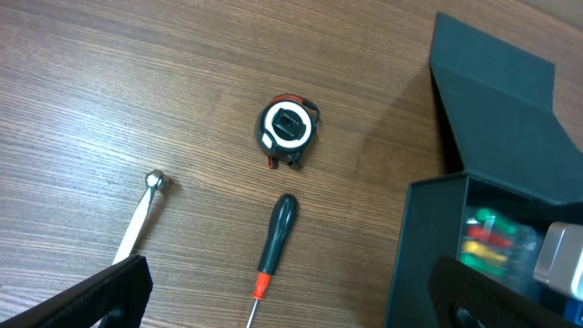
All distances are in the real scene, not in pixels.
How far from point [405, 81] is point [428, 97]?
around 3.6 centimeters
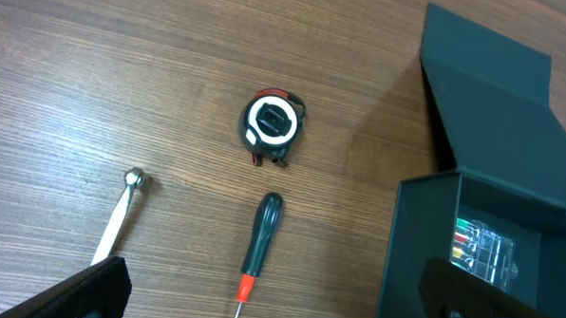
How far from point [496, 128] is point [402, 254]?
around 16.8 centimeters
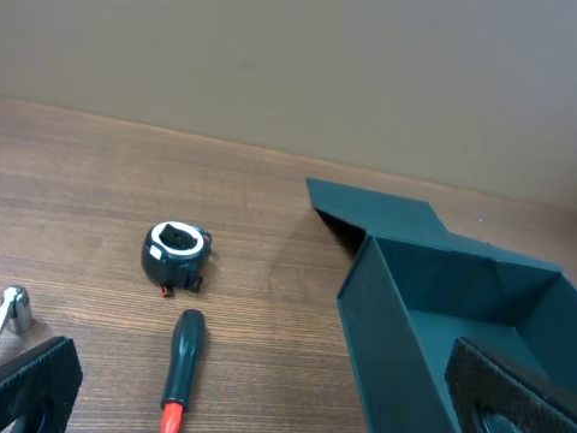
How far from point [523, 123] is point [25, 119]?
around 75.5 centimeters
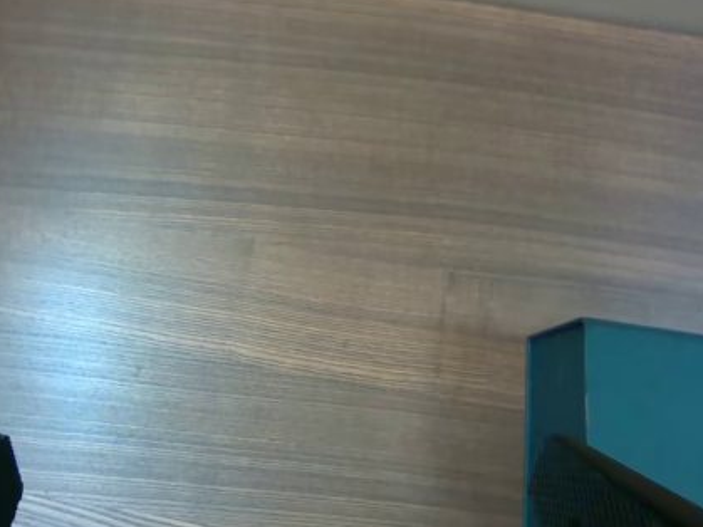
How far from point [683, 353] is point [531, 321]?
around 10.8 centimeters
